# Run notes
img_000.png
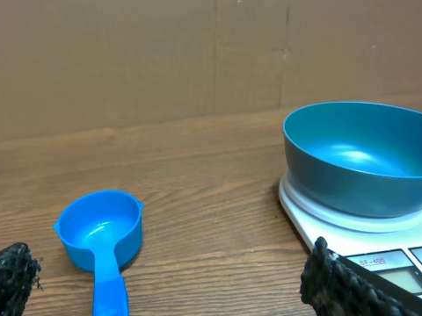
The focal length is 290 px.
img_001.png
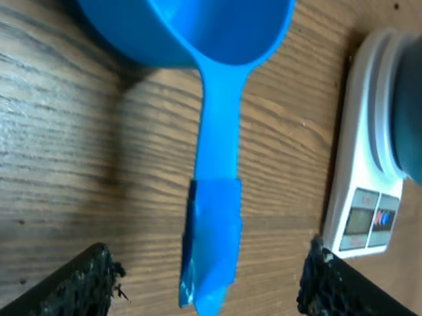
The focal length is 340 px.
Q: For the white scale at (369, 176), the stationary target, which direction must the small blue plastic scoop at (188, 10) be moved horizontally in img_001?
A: Right.
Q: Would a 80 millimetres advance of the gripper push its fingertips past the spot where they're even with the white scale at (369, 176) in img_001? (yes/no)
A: No.
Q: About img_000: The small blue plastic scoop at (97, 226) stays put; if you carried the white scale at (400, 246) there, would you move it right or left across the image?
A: Left.
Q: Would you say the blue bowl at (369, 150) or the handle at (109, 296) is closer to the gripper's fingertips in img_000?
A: The handle.
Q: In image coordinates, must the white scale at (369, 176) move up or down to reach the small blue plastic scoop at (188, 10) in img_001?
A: Up.
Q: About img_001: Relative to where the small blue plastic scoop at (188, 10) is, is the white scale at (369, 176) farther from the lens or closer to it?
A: Farther.
